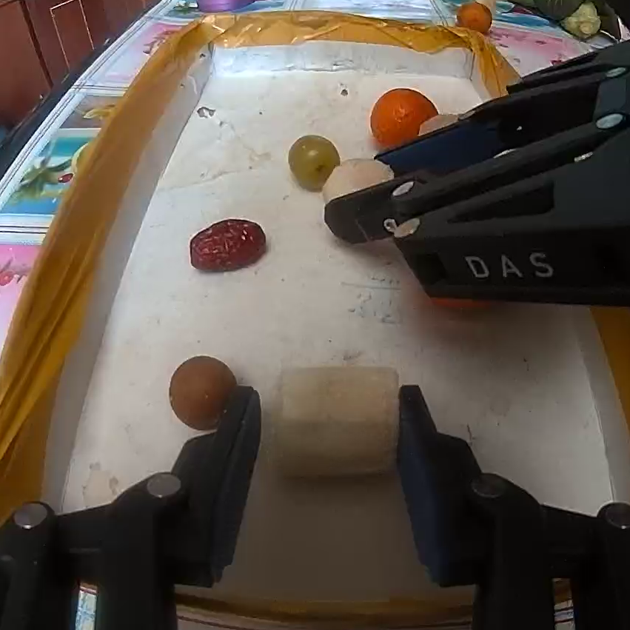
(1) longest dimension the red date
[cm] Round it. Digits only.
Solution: 3
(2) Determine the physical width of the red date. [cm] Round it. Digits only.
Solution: 2
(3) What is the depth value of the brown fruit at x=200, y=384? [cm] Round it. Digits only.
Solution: 12
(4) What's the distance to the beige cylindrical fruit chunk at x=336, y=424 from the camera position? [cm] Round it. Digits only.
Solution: 11
